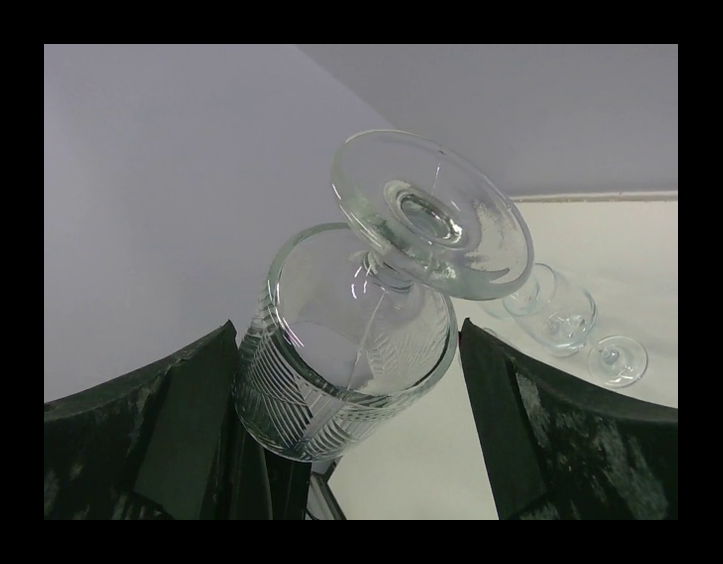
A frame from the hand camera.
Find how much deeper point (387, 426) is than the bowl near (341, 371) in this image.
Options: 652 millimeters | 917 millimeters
652 millimeters
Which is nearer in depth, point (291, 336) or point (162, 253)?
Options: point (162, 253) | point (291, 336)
point (291, 336)
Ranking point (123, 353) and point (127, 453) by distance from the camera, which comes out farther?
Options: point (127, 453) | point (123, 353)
point (123, 353)
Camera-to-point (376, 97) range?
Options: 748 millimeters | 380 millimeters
748 millimeters
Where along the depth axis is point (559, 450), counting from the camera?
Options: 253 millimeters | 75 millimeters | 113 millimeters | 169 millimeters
75 millimeters
